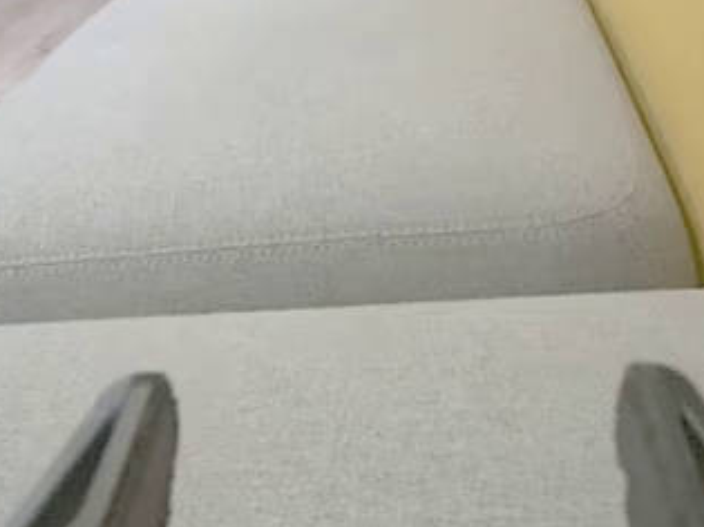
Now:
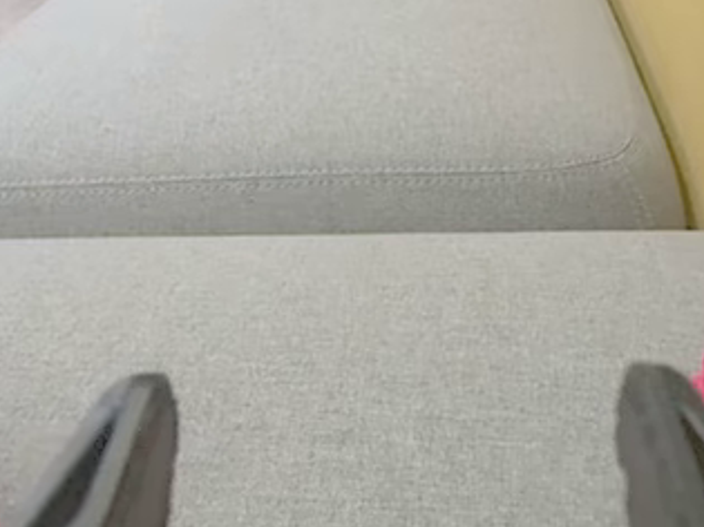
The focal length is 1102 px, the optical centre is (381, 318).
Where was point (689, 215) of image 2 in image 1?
[698, 265]
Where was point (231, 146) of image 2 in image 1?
[222, 215]
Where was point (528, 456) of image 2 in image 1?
out of view
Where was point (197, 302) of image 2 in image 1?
[183, 394]
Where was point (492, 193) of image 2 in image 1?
[493, 251]
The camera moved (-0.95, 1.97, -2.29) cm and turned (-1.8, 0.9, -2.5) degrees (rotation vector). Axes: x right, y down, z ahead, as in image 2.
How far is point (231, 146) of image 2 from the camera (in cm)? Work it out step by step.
In image 1: (222, 215)
Lens distortion: small
Without the rotation = (222, 215) rotated by (1.8, -0.9, 2.5) degrees = (209, 172)
Shift in y = 172 − 146 = 26 px
Pixels from centre = 172 − 318 = -146 px
Depth = (focal length × move down − pixels from centre × move ahead) ÷ shift = (1102 × 1.97 − (-146) × (-2.29)) ÷ 26 = (2170.94 − 334.34) ÷ 26 = 1836.6 ÷ 26 = 70.6 cm
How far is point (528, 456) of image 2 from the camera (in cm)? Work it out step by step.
In image 1: out of view, so can't triangulate
Depth ≈ 35.4 cm
